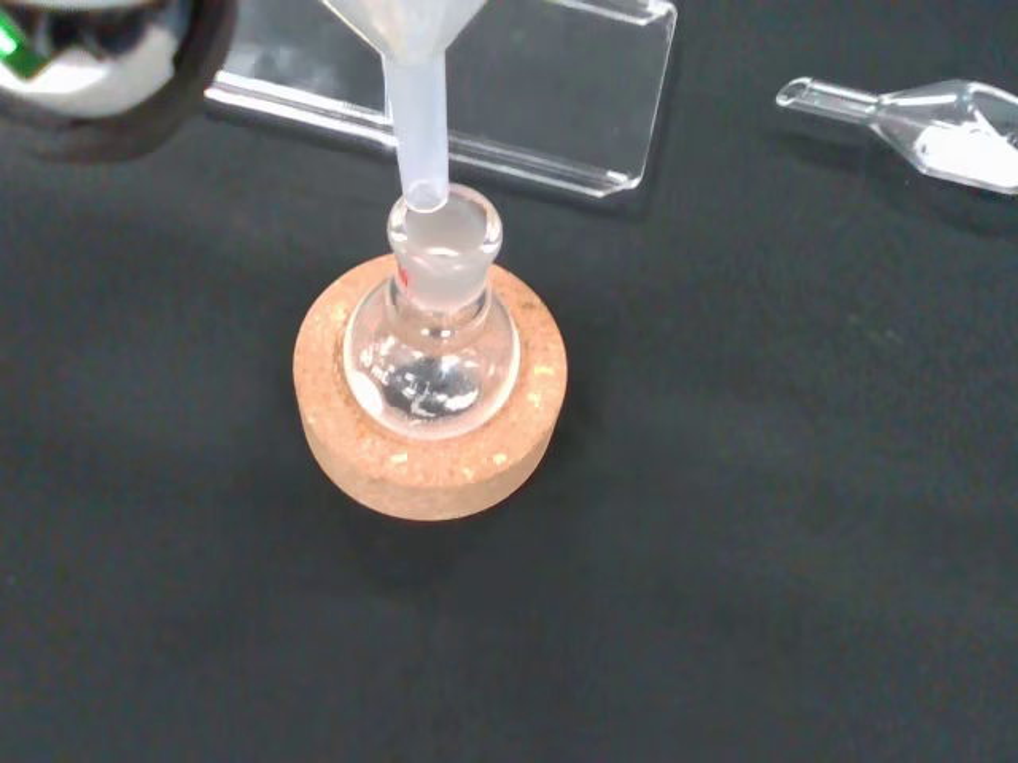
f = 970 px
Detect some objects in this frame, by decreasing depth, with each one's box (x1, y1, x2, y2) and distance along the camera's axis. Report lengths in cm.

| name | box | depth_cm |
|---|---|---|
| clear plastic tray | [207, 0, 676, 197] | 36.8 |
| glass weighing funnel | [776, 78, 1018, 196] | 36.6 |
| round-bottom glass flask | [342, 186, 520, 440] | 25.3 |

